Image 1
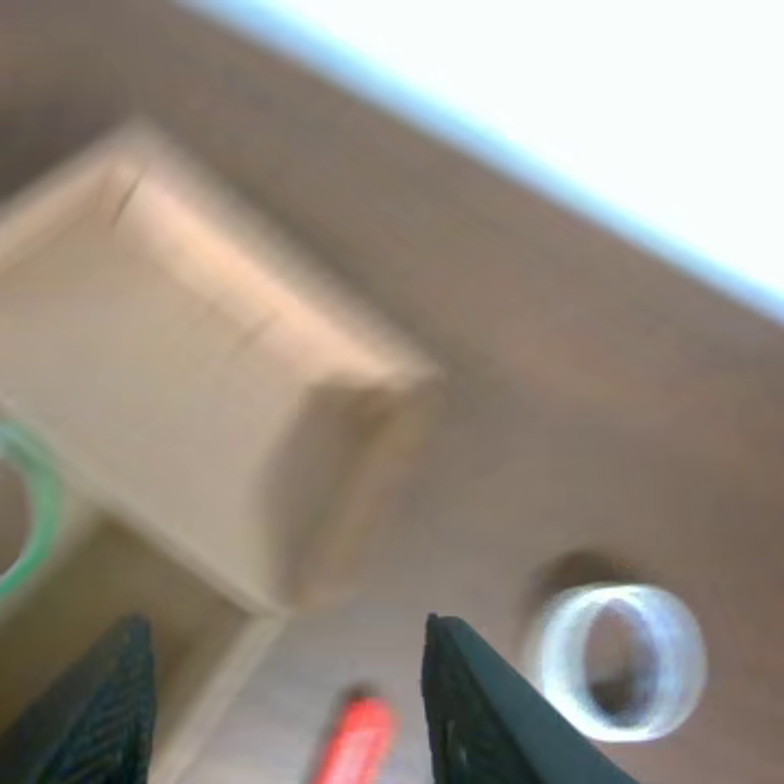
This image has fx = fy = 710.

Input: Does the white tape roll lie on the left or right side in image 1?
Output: Right.
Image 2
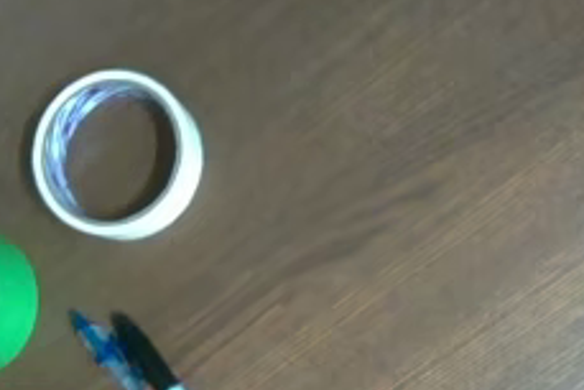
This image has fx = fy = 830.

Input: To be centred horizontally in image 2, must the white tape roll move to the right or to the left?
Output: Right.
